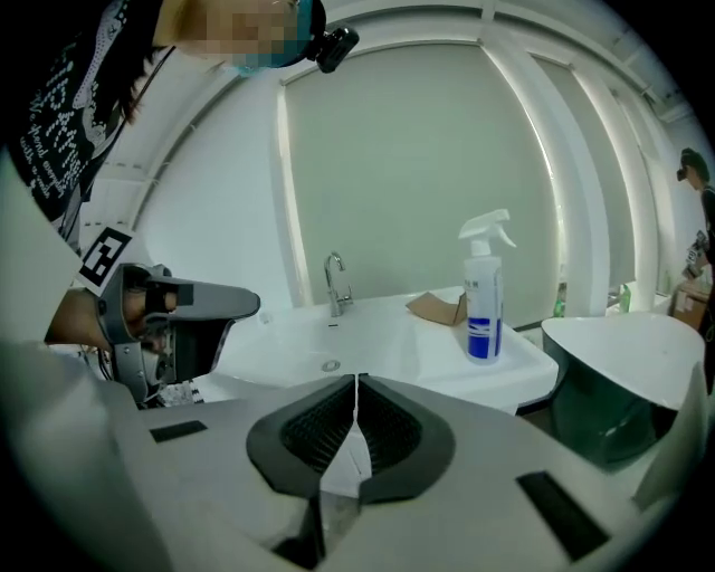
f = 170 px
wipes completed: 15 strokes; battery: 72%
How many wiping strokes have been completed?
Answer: 15 strokes
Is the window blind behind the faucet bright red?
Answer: No, it isn't.
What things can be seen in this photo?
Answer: There is a sink with a faucet, a spray bottle, a piece of brown material, a tub, grippers, window blinds and people.
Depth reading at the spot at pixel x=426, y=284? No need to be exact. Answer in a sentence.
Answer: The estimated depth of the spot at pixel x=426, y=284 from the camera is 818 mm.
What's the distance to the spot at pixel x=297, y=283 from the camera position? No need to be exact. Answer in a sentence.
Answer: The camera's distance to the spot at pixel x=297, y=283 comes out to 874 mm.
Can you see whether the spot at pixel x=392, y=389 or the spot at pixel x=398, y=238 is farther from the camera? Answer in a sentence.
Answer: Between the spot at pixel x=398, y=238 and the spot at pixel x=392, y=389, the one that lies farther from the camera is the spot at pixel x=398, y=238.
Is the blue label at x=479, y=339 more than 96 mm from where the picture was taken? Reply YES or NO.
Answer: YES
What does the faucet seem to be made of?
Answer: Shiny metal, perhaps chrome.
